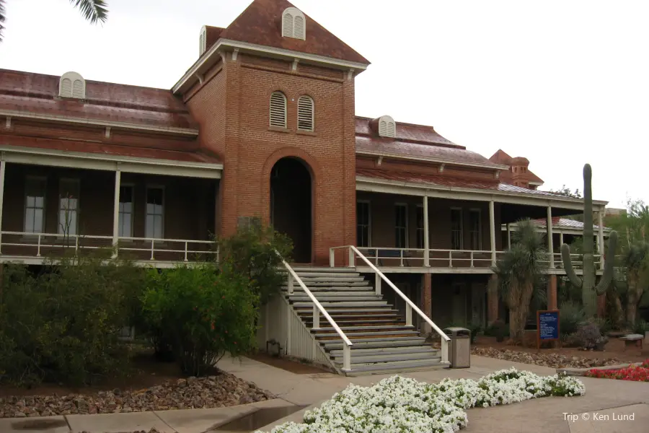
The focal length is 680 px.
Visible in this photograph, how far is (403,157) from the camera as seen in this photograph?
1124 inches

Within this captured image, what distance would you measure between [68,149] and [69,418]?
39.8 ft

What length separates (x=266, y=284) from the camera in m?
18.4

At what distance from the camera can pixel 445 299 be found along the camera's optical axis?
2906cm

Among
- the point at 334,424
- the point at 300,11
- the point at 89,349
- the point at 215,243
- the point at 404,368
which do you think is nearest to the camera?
the point at 334,424

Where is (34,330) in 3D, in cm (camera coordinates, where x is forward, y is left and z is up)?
(1167, 495, -195)

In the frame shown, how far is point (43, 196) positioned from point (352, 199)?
33.0ft

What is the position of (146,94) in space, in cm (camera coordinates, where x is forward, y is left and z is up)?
(2630, 688, 468)

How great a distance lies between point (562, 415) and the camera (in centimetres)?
981

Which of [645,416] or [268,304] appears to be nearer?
[645,416]

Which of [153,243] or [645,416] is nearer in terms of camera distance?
[645,416]

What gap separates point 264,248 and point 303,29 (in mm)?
8985

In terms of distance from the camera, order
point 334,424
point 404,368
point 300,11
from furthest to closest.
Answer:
point 300,11 → point 404,368 → point 334,424

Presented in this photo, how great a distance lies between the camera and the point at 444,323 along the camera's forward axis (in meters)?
28.1

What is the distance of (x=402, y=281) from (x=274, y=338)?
10.3 meters

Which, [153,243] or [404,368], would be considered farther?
[153,243]

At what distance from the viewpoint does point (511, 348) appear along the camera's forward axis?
69.8ft

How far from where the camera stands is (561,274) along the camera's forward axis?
27562 millimetres

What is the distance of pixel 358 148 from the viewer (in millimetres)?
27516

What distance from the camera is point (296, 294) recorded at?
60.7 ft

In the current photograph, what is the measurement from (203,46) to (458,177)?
41.1ft

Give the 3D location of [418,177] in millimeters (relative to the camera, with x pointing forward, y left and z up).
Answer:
(28141, -3880, 1591)

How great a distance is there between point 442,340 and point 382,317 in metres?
2.29
